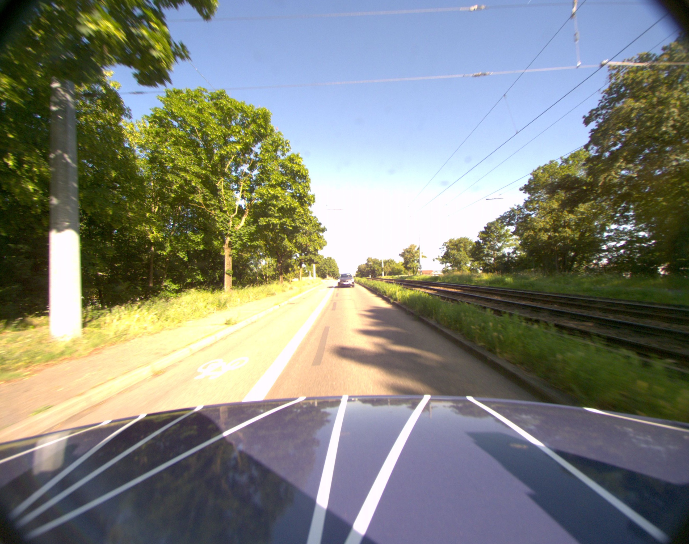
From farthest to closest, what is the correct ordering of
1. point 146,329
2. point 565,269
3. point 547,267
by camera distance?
point 547,267 → point 565,269 → point 146,329

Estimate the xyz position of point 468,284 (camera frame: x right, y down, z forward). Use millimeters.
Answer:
(10097, 816, 19922)

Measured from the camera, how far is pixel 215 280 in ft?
67.8

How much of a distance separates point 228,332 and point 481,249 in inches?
1667

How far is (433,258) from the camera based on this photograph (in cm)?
5956

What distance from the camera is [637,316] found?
23.7ft

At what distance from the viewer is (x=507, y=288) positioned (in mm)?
15182

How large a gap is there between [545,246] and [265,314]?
32.9 metres

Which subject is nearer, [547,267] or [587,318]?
[587,318]

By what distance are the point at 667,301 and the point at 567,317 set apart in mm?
4387

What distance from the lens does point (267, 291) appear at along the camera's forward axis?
1766 centimetres

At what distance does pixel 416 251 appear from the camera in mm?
60660

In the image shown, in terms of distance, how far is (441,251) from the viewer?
6117 centimetres

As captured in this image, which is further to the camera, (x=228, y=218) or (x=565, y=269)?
(x=565, y=269)

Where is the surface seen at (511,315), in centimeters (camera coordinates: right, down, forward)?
(544, 133, 793)

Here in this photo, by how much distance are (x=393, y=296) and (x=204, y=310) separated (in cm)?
869

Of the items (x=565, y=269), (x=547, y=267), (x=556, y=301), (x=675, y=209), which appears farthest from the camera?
(x=547, y=267)

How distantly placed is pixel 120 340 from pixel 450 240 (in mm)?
55280

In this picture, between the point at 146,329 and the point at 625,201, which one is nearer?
the point at 146,329

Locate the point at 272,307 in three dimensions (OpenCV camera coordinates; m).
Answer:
(-3.60, 1.61, 11.94)

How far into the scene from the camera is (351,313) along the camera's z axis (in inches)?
390

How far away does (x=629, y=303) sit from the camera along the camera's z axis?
8598 mm

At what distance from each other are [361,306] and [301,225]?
771 cm
